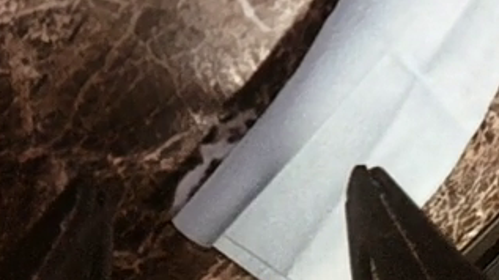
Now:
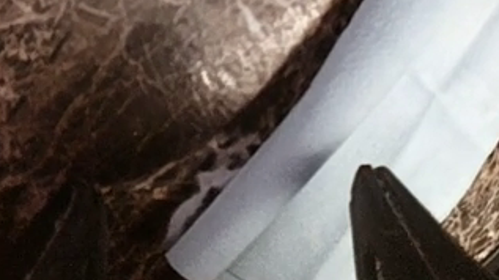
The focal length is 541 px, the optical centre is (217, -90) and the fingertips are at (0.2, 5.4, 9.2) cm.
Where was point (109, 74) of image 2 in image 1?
[120, 54]
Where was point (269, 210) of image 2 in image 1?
[265, 180]
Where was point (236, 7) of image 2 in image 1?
out of view
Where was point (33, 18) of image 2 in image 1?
[54, 4]
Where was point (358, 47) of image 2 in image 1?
[341, 29]
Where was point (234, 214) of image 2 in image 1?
[233, 184]
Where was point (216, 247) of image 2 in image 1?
[217, 214]
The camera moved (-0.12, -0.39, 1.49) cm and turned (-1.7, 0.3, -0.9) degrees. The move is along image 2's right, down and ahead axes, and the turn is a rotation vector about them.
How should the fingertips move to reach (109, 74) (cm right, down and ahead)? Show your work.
In image 1: (120, 54)
Lens distortion: small
Without the rotation = (120, 54) rotated by (1.7, -0.3, 0.9) degrees = (116, 36)
Parallax in y = 36 − 74 = -38 px
Pixels from centre = 36 − (-90) = 126 px
Depth = (focal length × move down − pixels from centre × move ahead) ÷ parallax = (541 × (-0.39) − 126 × 1.49) ÷ (-38) = (-210.99 − 187.74) ÷ (-38) = -398.73 ÷ (-38) = 10.5 cm
Right of the camera ≈ -2.2 cm
Down from the camera ≈ 3.3 cm
From the fingertips = (right, down, depth) − fingertips = (-2.2, 3.3, 10.5) − (0.2, 5.4, 9.2) = (-2.4, -2.1, 1.3) cm
Would closing now pinch that exact spot? no
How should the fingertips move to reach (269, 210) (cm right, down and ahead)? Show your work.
In image 1: (265, 180)
Lens distortion: too large to triangulate
Depth by eye ≈ 9.9 cm
Right of the camera ≈ 1.1 cm
Down from the camera ≈ 6.2 cm
From the fingertips = (right, down, depth) − fingertips = (1.1, 6.2, 9.9) − (0.2, 5.4, 9.2) = (0.9, 0.8, 0.7) cm
Would closing now pinch that exact spot? yes
